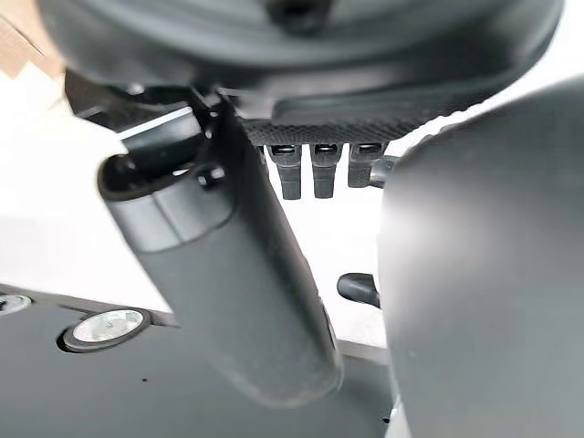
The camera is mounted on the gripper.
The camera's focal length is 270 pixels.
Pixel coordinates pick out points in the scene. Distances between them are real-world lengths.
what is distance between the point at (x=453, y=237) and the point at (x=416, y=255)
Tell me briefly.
Somewhere around 0.010 m.
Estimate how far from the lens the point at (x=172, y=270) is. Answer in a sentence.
It's about 0.057 m away.
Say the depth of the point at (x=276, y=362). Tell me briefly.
Approximately 0.073 m.
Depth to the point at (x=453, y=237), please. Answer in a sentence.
It's about 0.065 m away.
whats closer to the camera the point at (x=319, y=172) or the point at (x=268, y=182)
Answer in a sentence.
It's the point at (x=268, y=182).
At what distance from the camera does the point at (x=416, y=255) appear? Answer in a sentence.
The point at (x=416, y=255) sits about 0.071 m away.
